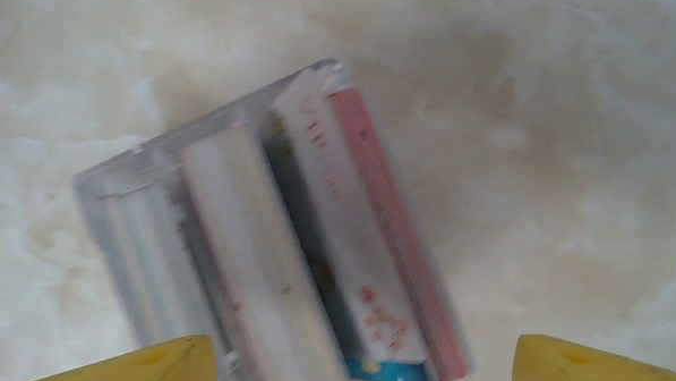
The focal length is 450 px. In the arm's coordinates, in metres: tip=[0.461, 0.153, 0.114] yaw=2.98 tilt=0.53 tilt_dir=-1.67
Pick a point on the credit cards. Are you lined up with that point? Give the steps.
Credit cards: pixel (350, 240)
Spot straight below the gripper: (369, 320)
Error right in the picture ≈ -0.005 m
Error up in the picture ≈ 0.024 m
Picture right, in the arm's axes = (cos(yaw), sin(yaw)) = (cos(2.98), sin(2.98)) = (-0.987, 0.161)
Picture up, in the arm's axes = (-sin(yaw), cos(yaw)) = (-0.161, -0.987)
Move = error right × picture right + error up × picture up = -0.005 × (-0.987, 0.161) + 0.024 × (-0.161, -0.987) = (0.001, -0.024) m
Goal = tip + move = (0.461, 0.153) + (0.001, -0.024) = (0.462, 0.129) m
Length of the move = √(0.001² + (-0.024)²) = 0.024 m
Lined up (within 0.02 m)? 0.024 ≥ 0.02, so no
